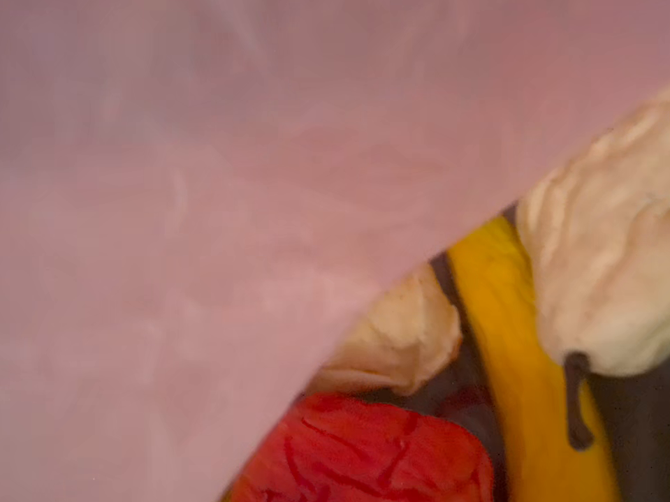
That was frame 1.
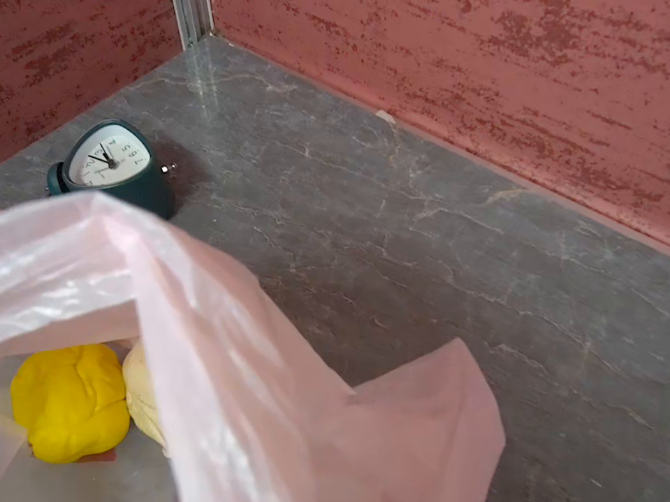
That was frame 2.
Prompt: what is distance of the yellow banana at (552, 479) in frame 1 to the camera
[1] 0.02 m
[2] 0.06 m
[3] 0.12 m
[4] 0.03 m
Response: 3

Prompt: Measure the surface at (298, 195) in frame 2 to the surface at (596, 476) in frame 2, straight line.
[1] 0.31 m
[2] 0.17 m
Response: 1

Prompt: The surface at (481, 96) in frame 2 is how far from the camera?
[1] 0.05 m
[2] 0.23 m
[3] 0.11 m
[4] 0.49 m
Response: 4

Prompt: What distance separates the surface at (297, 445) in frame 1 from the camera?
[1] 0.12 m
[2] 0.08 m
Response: 1

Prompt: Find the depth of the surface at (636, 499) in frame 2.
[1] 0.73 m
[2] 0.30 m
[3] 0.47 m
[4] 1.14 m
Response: 2

